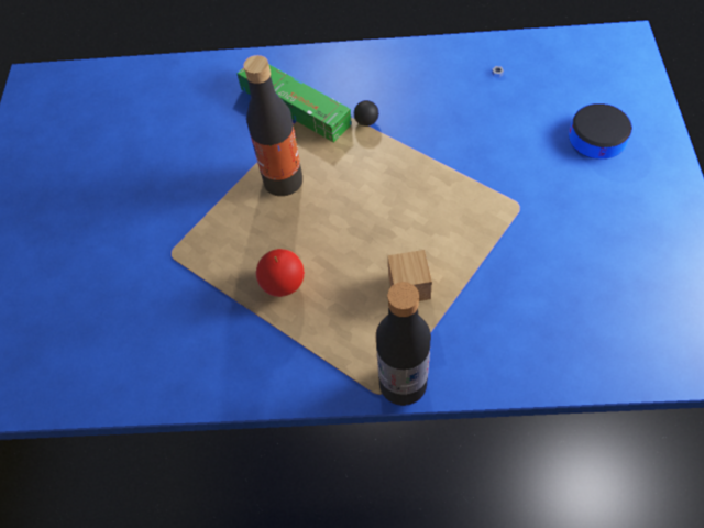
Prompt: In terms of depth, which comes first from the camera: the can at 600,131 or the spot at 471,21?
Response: The can at 600,131.

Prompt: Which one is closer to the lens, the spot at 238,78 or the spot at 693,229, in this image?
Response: The spot at 693,229.

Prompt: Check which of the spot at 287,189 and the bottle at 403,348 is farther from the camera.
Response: The spot at 287,189.

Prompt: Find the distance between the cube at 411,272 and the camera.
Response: ~91.0 cm.

